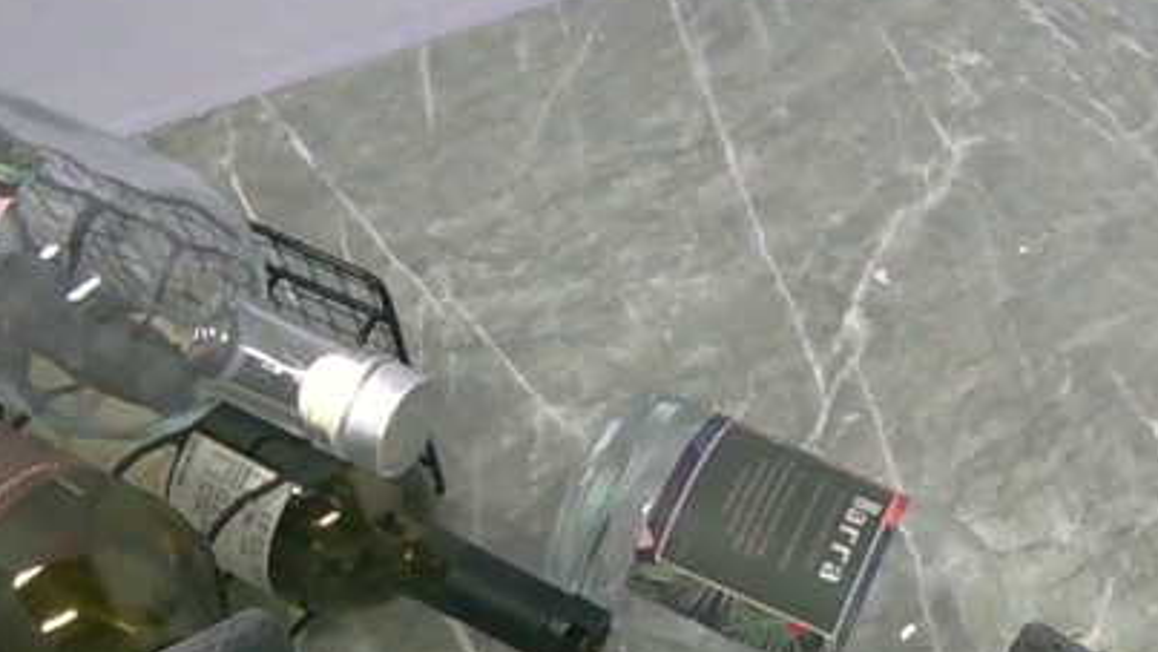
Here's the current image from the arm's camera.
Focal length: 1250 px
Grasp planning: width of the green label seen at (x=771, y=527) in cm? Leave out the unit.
8.4
